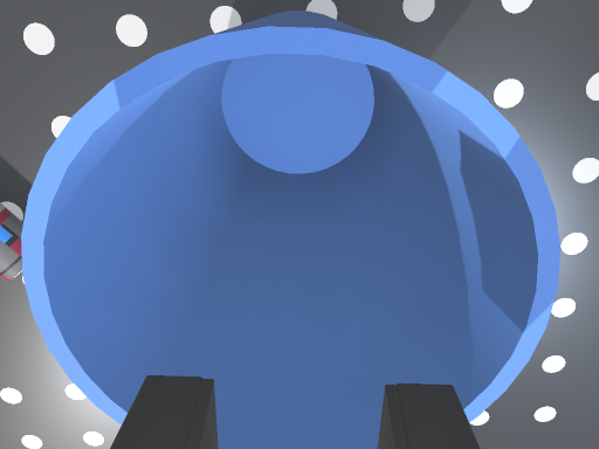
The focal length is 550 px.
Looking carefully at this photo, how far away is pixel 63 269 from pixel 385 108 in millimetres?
103

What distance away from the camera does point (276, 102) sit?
0.17m

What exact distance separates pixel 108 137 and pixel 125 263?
32mm

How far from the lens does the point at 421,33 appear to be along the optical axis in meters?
0.17

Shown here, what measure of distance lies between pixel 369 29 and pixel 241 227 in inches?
2.81

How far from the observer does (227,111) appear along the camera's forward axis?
174mm

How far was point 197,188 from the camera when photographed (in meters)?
0.14

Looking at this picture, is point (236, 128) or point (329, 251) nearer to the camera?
point (329, 251)

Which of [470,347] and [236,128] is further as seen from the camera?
[236,128]

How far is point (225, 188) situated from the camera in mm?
157

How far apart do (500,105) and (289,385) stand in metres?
0.12

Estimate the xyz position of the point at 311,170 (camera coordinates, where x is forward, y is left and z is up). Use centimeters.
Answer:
(18.3, -0.4, 1.8)

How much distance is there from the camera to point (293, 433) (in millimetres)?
102

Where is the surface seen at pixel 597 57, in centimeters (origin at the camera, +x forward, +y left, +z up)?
(16.9, -9.1, 5.1)

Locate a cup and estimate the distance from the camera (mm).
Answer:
(290, 234), 155 mm

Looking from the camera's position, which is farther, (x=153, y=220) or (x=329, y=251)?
(x=329, y=251)

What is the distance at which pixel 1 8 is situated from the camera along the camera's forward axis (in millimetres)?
164

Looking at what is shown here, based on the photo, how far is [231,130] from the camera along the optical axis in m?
0.18
